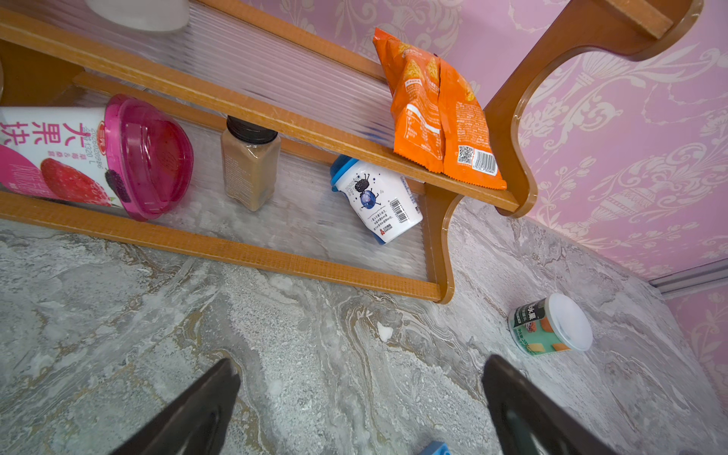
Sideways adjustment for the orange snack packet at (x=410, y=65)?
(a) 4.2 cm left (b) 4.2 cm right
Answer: b
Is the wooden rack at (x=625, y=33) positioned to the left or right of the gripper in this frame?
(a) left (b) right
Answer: b
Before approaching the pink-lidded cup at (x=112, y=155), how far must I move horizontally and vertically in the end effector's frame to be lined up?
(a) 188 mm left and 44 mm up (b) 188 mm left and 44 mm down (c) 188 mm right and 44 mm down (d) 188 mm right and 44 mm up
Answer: a
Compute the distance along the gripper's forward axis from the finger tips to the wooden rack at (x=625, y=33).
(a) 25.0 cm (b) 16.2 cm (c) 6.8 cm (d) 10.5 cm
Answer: b
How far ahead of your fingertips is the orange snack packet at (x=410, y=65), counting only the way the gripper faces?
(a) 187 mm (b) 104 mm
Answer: a
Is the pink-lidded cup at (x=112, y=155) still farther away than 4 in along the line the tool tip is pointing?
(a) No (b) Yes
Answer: b
